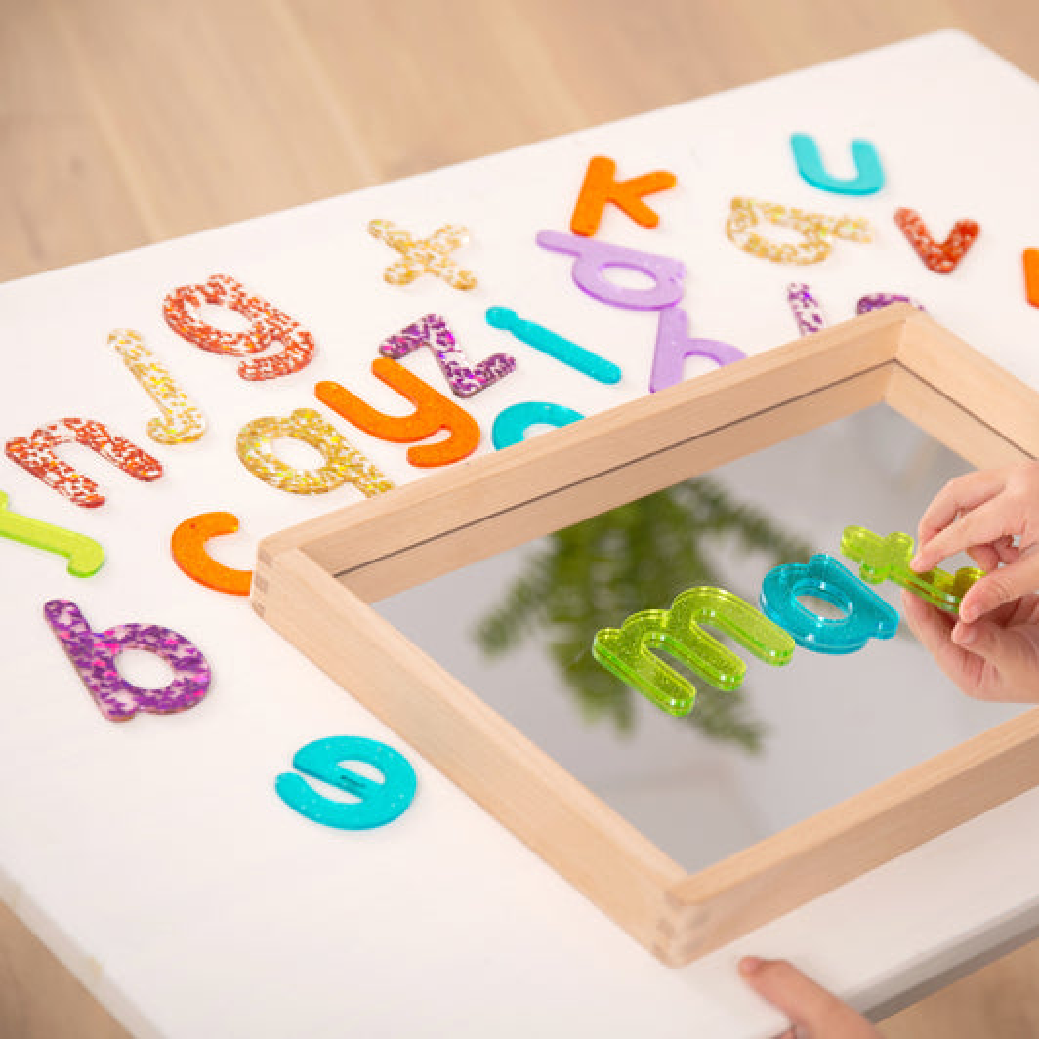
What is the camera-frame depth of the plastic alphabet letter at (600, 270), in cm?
204.1
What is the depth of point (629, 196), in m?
2.085
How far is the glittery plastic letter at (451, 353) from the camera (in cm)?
197.2
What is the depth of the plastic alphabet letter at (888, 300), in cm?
204.7
